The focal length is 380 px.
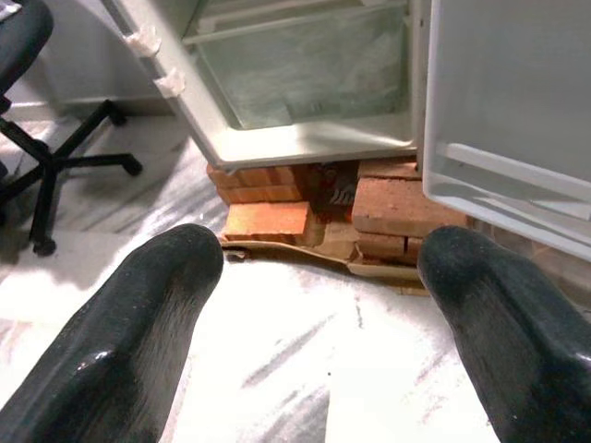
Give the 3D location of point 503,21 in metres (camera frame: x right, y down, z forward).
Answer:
(0.183, -0.179, 0.335)

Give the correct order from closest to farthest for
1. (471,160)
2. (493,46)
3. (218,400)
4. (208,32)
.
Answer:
(493,46)
(471,160)
(208,32)
(218,400)

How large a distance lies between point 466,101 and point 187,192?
878 millimetres

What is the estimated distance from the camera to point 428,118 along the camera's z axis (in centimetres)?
46.2

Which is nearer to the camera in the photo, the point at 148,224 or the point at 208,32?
the point at 208,32

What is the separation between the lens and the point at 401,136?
0.706 metres

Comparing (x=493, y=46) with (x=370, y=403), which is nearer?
(x=493, y=46)

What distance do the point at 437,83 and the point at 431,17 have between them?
0.245 ft

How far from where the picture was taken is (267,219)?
91.3 cm

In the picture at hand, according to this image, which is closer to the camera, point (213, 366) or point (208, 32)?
point (208, 32)

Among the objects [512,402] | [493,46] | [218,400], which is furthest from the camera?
[218,400]

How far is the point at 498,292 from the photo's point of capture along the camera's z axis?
0.069m

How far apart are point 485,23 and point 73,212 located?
1.269m

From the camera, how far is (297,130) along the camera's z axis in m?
0.787

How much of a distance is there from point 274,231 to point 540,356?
0.837 meters

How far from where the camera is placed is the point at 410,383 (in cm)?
72.2

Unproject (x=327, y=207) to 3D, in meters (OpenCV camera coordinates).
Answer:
(0.071, -0.037, 0.952)

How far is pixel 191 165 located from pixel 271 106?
1.656ft

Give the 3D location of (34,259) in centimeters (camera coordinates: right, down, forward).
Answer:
(-81.8, 11.6, 115.7)

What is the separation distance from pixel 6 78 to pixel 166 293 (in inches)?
43.07

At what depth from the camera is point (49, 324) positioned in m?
1.006

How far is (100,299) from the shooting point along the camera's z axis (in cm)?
6.4

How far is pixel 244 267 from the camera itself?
94.6 centimetres
